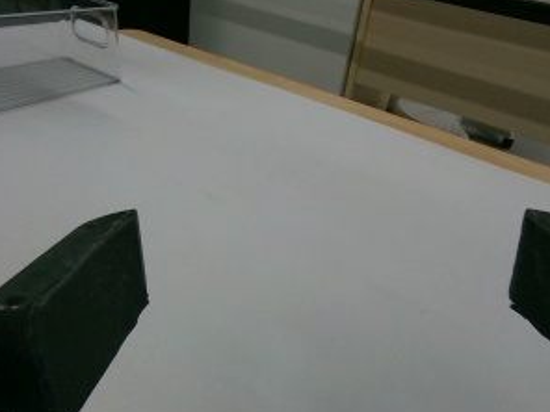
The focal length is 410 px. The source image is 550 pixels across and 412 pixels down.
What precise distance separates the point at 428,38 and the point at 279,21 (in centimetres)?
55.3

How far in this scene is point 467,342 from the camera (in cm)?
19.6

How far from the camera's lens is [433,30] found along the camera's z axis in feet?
4.145

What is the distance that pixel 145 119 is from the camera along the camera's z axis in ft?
1.178

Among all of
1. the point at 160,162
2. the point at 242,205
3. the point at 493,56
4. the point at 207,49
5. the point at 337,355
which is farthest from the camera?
the point at 207,49

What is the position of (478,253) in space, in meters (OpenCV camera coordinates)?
(0.131, 0.031, 0.254)

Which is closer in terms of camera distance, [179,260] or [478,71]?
[179,260]

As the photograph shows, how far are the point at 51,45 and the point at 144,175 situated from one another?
16.5 centimetres

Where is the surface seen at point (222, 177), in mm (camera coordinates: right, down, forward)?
(-38, -21, 297)

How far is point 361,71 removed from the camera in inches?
57.56

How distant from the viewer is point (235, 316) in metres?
0.196

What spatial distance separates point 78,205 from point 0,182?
0.057 m

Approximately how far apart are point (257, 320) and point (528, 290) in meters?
0.131

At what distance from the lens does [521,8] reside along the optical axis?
85.9cm

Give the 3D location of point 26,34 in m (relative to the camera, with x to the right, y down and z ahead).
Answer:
(-0.198, -0.138, 0.328)

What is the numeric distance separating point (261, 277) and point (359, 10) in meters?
1.362

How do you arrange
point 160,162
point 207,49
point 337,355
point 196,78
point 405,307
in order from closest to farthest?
point 337,355, point 405,307, point 160,162, point 196,78, point 207,49

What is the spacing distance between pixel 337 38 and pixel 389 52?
0.192 m

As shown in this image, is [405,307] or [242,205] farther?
[242,205]

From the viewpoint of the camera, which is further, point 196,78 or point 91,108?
point 196,78

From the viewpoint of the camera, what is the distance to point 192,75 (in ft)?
1.534

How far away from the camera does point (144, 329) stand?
0.608 ft

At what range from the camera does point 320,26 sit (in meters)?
1.434
